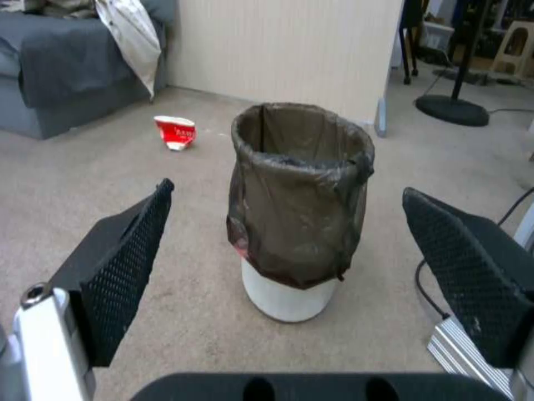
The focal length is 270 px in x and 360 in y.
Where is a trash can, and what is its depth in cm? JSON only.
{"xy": [300, 206], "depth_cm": 38.8}
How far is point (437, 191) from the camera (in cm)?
92.7
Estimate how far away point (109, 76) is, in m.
1.103
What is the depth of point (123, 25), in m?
1.122
